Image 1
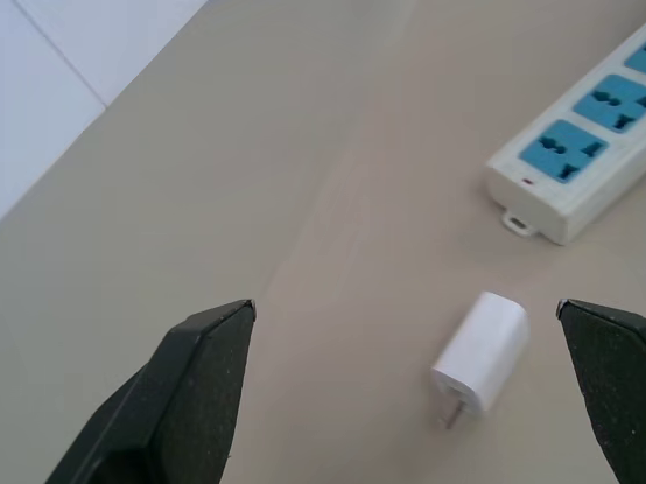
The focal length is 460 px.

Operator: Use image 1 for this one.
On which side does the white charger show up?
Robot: right
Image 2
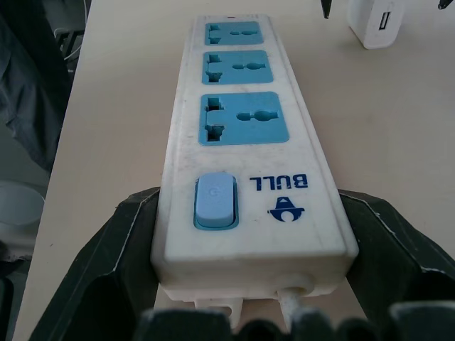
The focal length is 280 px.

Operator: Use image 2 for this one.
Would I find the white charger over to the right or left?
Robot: right
